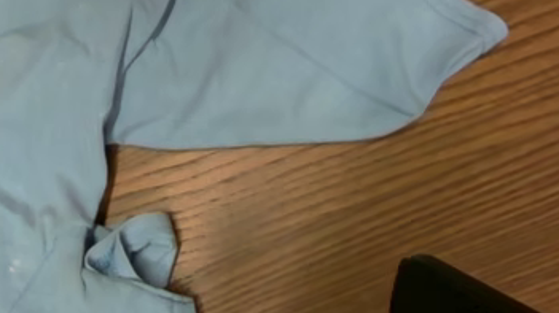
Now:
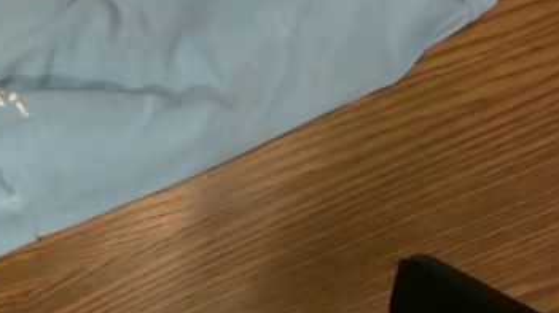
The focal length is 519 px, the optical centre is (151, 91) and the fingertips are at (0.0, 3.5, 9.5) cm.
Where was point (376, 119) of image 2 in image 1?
[392, 163]
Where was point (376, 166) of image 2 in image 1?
[393, 208]
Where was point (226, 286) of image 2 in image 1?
out of view
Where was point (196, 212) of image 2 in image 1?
[217, 250]
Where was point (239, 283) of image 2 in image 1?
out of view
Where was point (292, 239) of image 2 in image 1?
[311, 279]
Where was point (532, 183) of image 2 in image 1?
[547, 229]
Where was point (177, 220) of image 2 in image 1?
[198, 258]
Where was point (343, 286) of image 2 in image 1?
out of view
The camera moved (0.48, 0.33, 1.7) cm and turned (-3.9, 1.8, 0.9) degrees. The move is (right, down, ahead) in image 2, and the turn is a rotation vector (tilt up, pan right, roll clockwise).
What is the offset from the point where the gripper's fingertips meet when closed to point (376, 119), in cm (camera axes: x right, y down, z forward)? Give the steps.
Same point in image 1: (392, 163)
Lens distortion: small
With the camera's turn undone = (392, 163) rotated by (3.9, -1.8, -0.9) degrees = (372, 123)
Parallax in x = 372 − 376 = -4 px, too small to triangulate
Depth by eye ≈ 28.9 cm
Right of the camera = (x − centre x) × depth / focal length = (376 − 151) × 28.9 / 519 = 12.5 cm
Down from the camera = (y − centre y) × depth / focal length = (119 − 91) × 28.9 / 519 = 1.6 cm
From the fingertips = (right, down, depth) − fingertips = (12.5, 1.6, 28.9) − (0.0, 3.5, 9.5) = (12.5, -1.9, 19.4) cm
Between the fingers? no
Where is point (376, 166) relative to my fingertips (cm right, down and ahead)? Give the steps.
Same point in image 1: (393, 208)
Lens distortion: small
With the camera's turn undone = (393, 208) rotated by (3.9, -1.8, -0.9) degrees = (372, 166)
Parallax in x = 372 − 376 = -4 px, too small to triangulate
Depth by eye ≈ 28.5 cm
Right of the camera = (x − centre x) × depth / focal length = (376 − 151) × 28.5 / 519 = 12.4 cm
Down from the camera = (y − centre y) × depth / focal length = (166 − 91) × 28.5 / 519 = 4.1 cm
From the fingertips = (right, down, depth) − fingertips = (12.4, 4.1, 28.5) − (0.0, 3.5, 9.5) = (12.4, 0.6, 19.0) cm
Between the fingers? no
